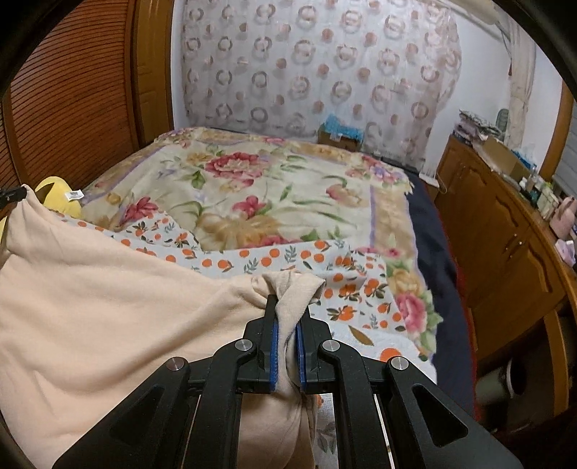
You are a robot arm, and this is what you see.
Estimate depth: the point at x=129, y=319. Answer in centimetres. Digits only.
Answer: 14
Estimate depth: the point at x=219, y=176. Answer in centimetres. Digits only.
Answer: 77
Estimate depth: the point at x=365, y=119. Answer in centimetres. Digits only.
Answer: 143
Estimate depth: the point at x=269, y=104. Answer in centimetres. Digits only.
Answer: 152
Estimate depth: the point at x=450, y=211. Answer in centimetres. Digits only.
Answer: 127
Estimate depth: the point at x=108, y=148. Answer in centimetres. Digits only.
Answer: 74
